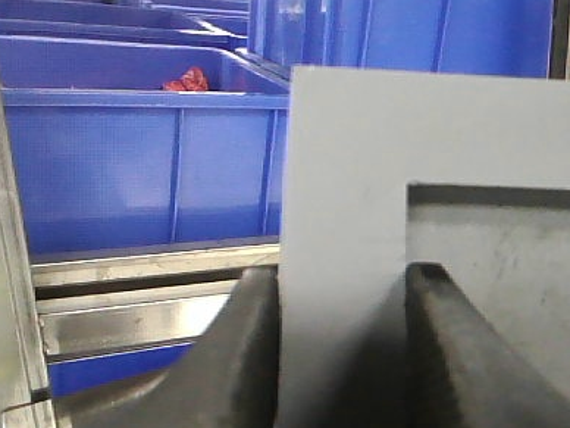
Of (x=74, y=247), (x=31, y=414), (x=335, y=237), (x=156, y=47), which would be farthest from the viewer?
(x=156, y=47)

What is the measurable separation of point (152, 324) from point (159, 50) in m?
0.466

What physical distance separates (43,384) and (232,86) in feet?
1.554

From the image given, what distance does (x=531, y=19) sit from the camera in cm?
83.2

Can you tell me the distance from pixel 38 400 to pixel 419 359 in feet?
2.035

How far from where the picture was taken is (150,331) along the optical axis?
0.706 metres

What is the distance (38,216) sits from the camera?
71.8cm

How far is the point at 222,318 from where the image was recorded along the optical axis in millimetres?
99

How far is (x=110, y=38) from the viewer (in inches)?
45.74

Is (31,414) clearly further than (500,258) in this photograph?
Yes

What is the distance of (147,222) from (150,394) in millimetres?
694

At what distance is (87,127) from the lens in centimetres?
69.5

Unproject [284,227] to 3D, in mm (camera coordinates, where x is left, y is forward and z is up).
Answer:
(0, 110, -2)

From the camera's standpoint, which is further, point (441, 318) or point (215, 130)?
point (215, 130)

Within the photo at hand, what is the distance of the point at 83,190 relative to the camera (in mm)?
724

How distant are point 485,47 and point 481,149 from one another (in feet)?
2.520

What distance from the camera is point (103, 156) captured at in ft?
2.346

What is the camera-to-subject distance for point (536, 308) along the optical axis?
4.66 inches

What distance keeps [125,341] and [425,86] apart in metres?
0.623

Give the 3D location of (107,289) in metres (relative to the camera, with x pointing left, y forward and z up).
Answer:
(0.165, 0.713, -0.069)

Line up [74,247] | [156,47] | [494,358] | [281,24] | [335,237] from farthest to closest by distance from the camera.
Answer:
[156,47]
[281,24]
[74,247]
[335,237]
[494,358]

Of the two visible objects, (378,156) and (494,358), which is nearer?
(494,358)

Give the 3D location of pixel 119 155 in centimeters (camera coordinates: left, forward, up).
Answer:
(16.0, 72.1, 5.8)
